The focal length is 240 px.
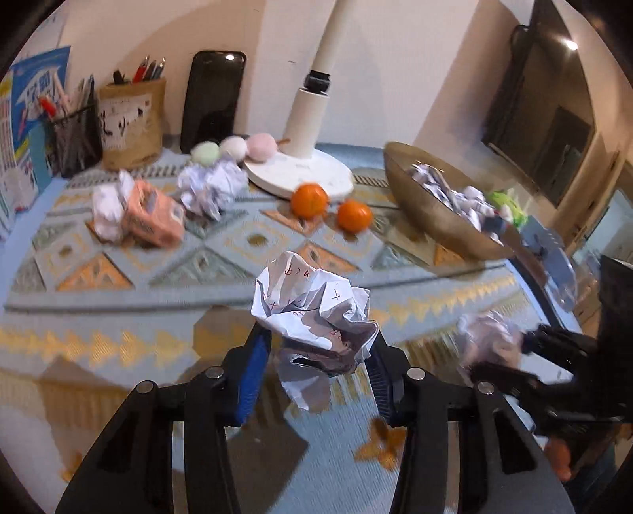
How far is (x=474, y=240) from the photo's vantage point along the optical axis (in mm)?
231

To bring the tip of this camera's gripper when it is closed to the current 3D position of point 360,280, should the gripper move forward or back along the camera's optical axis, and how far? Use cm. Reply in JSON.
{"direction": "forward", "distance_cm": 8.9}

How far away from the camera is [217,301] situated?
0.166m

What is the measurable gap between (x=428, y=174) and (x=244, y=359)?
355mm

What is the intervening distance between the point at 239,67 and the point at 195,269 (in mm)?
285

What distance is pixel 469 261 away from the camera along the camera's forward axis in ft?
1.028

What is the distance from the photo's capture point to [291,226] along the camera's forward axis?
0.245m

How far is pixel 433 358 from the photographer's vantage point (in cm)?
18.1

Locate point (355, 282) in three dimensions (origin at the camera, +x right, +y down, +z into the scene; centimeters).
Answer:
(3.8, 1.7, 21.6)

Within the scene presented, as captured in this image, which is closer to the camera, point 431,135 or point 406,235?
point 406,235

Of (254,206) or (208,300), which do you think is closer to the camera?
(208,300)

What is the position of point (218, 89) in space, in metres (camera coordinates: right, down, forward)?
(-0.132, -0.241, 0.254)

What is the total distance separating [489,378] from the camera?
119 mm

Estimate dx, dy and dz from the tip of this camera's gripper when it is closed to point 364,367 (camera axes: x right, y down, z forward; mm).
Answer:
(37, 40, 30)

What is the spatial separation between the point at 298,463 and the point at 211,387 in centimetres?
8.7

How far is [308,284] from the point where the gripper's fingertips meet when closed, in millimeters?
37

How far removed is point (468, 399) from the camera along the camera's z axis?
61 millimetres

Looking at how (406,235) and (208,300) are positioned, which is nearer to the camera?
(208,300)

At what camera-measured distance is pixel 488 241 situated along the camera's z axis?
222 mm

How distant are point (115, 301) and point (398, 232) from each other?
0.311 m

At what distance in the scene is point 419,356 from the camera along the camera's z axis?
7.06 inches

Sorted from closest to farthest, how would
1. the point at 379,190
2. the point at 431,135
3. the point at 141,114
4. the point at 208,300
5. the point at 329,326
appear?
the point at 329,326, the point at 208,300, the point at 141,114, the point at 379,190, the point at 431,135

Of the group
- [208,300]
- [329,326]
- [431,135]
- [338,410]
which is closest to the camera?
[329,326]

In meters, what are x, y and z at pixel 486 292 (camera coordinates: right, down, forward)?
(0.239, 0.039, 0.273)

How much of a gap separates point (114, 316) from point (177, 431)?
3.64 inches

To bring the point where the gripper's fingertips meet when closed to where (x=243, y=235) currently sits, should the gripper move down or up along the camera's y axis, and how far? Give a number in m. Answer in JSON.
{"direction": "up", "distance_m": 0.061}
